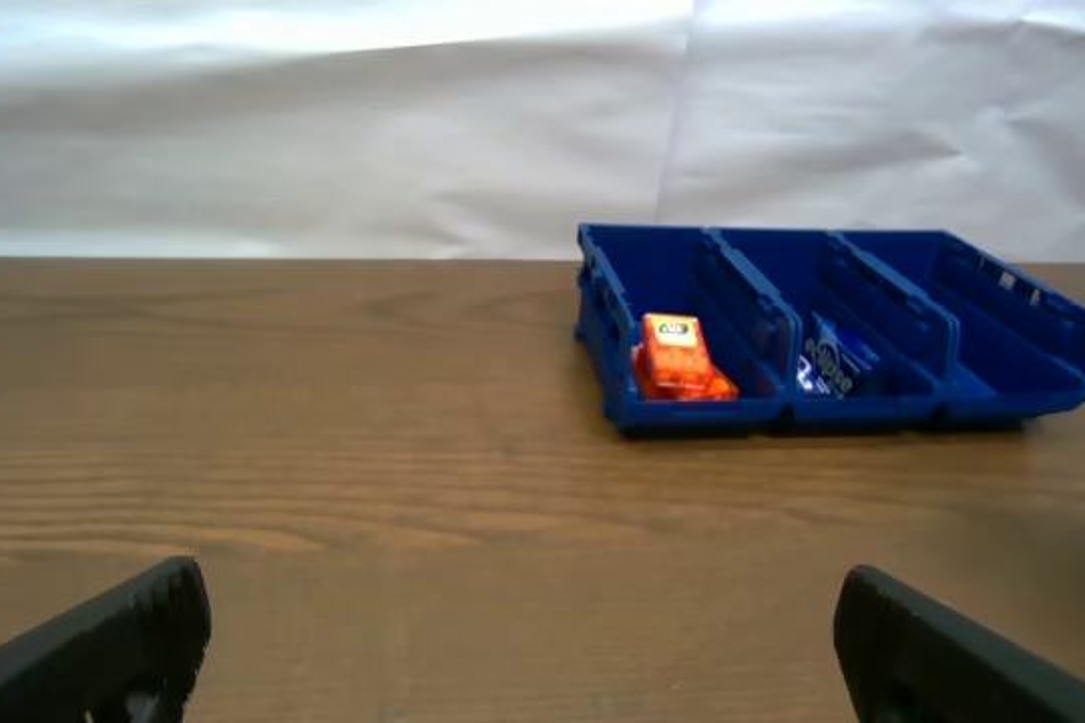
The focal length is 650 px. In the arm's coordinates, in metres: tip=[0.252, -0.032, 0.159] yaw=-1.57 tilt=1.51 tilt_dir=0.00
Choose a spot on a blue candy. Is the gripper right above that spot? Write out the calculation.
Blue candy: at (828, 368)
Spot straight below the gripper: below the image
Gap right in the image ≈ 0.207 m
Gap up in the image ≈ 0.327 m
Image right, in the arm's axes = (cos(yaw), sin(yaw)) = (cos(-1.57), sin(-1.57)) = (0.001, -1.000)
Image up, in the arm's axes = (-sin(yaw), cos(yaw)) = (1.000, 0.001)
Move = gap right × image right + gap up × image up = 0.207 × (0.001, -1.000) + 0.327 × (1.000, 0.001) = (0.327, -0.207) m
Goal = tip + move = (0.252, -0.032) + (0.327, -0.207) = (0.579, -0.239) m
Length of the move = √(0.327² + (-0.207)²) = 0.387 m
Lined up (within 0.02 m)? 0.387 ≥ 0.02, so no
